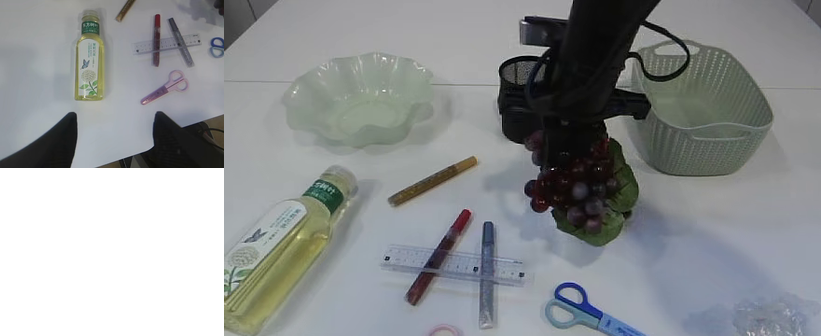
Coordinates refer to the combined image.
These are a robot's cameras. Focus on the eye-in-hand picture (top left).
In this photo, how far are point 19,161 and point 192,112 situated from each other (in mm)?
407

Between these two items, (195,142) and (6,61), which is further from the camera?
(6,61)

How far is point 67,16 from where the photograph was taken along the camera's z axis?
1.417 feet

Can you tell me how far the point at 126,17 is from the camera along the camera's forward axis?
0.435 meters

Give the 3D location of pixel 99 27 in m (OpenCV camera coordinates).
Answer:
(-0.030, -0.117, 0.395)

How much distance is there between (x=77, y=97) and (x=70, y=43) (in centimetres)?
14.8

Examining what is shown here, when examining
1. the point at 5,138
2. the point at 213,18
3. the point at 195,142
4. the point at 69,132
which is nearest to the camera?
the point at 195,142

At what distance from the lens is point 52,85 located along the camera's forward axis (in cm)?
40.5

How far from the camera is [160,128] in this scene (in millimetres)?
104

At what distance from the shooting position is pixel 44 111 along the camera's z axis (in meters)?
0.395

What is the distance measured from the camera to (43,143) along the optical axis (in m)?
0.079

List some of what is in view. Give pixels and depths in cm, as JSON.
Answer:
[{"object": "bottle", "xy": [90, 63], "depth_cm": 35.3}]

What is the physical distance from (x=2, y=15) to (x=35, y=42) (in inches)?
4.26

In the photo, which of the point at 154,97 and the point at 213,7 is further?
the point at 213,7

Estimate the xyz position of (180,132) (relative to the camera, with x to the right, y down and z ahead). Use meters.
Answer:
(0.035, 0.028, 0.090)

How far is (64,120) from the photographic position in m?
0.103

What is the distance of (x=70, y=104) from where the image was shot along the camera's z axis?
0.399 m

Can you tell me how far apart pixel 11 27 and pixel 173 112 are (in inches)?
17.31
